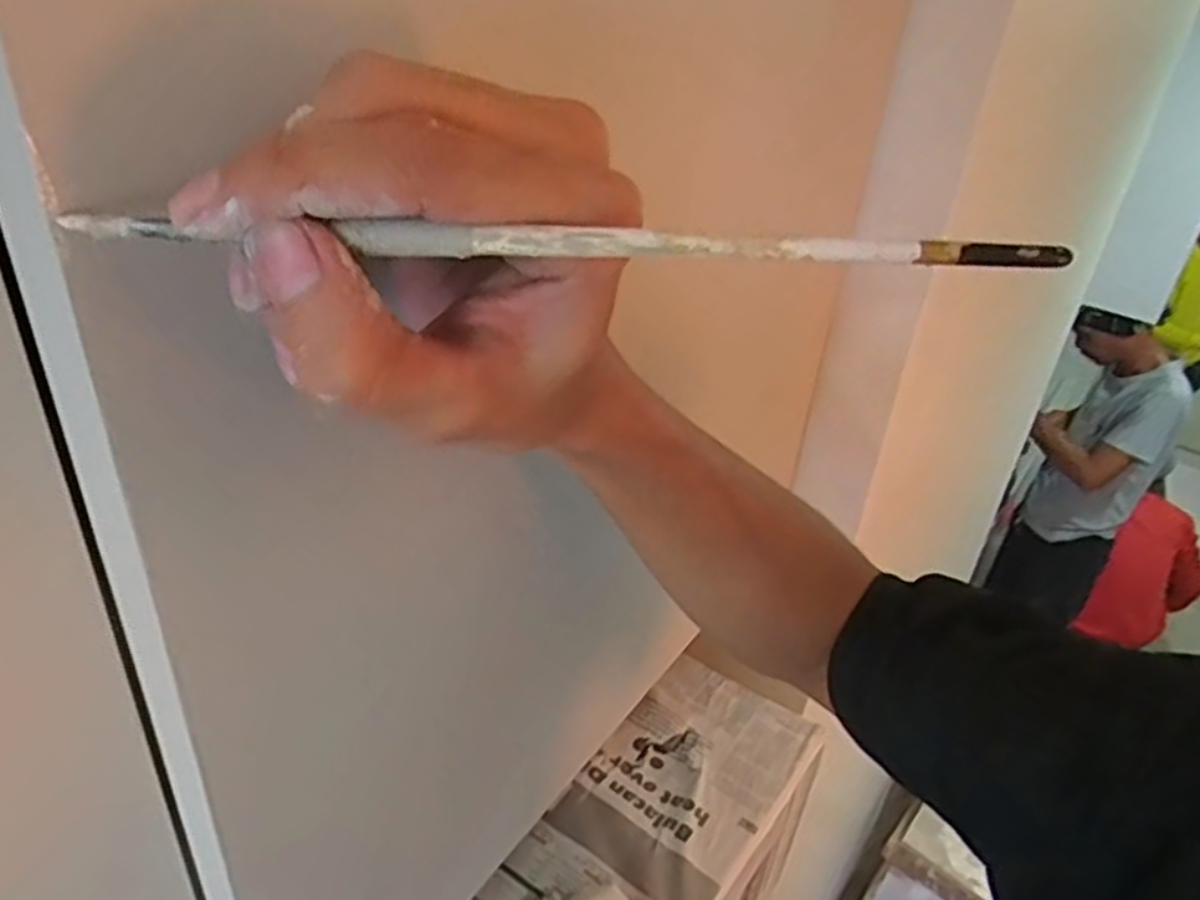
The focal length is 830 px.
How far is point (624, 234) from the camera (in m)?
0.16
